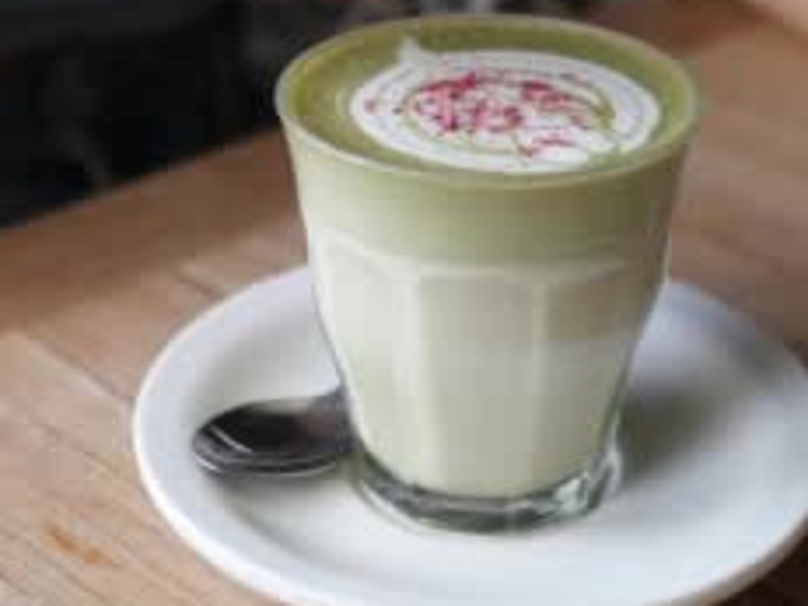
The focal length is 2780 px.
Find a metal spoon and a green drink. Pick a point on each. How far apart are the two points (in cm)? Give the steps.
Metal spoon: pixel (278, 436), depth ≈ 58.9 cm
Green drink: pixel (487, 250), depth ≈ 55.3 cm
Offset across the image ≈ 6.0 cm
Depth offset = 58.9 − 55.3 = 3.6 cm
Straight-line distance = √(offset across the image² + depth offset²) = √(6.0² + 3.6²) = 7.0 cm
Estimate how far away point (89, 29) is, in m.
0.944
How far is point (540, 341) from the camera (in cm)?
56.7
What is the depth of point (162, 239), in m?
0.695
